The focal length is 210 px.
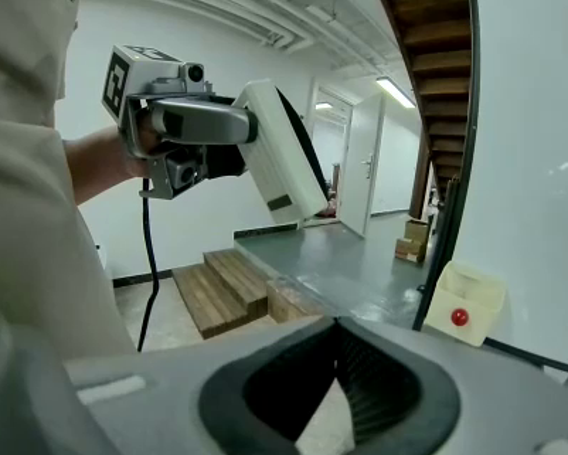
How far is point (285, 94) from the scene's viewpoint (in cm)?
228.6

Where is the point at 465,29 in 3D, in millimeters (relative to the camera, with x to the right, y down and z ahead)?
(1264, -1513, 838)

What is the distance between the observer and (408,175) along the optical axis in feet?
12.781

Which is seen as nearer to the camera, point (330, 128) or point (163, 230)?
point (163, 230)

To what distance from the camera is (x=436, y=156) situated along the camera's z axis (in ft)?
7.122

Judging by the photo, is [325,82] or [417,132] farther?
[417,132]

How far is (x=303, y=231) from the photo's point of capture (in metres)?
2.841

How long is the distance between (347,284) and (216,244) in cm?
143.1

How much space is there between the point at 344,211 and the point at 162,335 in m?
2.708

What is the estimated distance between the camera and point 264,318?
5.342ft

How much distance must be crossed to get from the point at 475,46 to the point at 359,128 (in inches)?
111.75

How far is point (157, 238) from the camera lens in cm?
197.6

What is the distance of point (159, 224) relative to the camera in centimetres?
195.2

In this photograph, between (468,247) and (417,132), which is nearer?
(468,247)

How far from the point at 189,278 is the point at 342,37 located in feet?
9.471

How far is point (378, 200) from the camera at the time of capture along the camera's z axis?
11.428 ft

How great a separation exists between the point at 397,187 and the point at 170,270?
389.4 cm

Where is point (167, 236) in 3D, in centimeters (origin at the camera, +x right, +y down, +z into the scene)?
(-111.1, 8.9, 202.0)

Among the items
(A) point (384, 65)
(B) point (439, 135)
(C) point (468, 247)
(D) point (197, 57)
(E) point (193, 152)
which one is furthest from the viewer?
(A) point (384, 65)

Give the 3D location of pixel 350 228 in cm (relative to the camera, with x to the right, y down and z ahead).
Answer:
(96.4, 2.8, 302.0)

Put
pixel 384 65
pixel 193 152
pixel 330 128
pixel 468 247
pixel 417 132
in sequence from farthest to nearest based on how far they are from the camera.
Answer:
pixel 417 132
pixel 330 128
pixel 384 65
pixel 468 247
pixel 193 152

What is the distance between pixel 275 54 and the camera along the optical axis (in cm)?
206.2

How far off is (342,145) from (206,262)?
2918 millimetres
